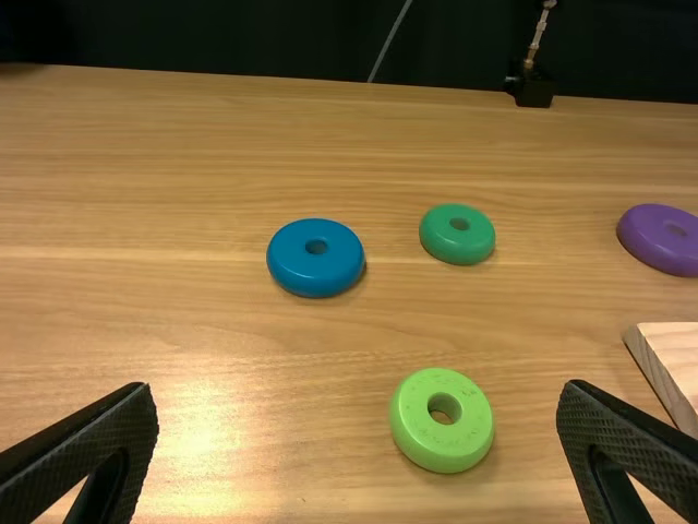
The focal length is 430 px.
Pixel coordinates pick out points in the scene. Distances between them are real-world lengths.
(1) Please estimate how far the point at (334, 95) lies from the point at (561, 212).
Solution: Around 307 millimeters, point to point.
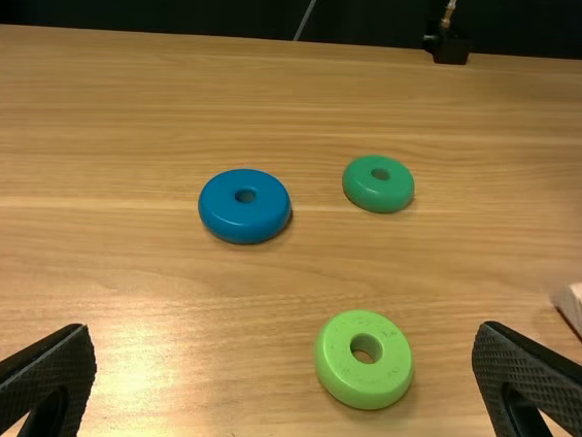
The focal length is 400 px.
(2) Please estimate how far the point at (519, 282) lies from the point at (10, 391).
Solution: Around 300 millimeters, point to point.
